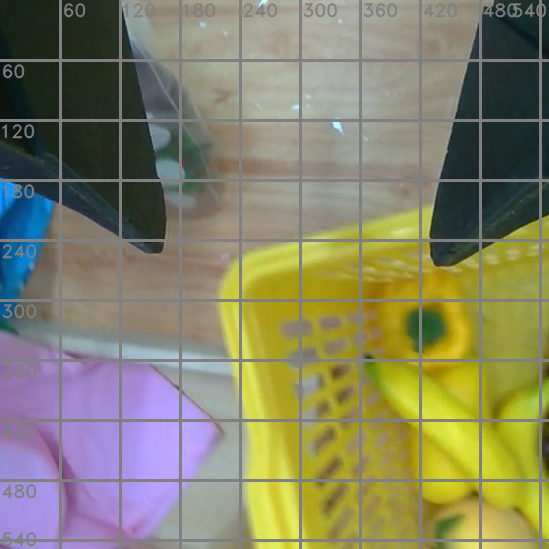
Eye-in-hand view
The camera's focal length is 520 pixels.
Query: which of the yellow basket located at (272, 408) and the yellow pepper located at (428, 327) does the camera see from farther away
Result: The yellow pepper
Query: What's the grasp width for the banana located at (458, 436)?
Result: 1.3 inches
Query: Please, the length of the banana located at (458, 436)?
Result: 5.4 inches
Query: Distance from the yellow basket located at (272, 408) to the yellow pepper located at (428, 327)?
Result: 6.5 inches
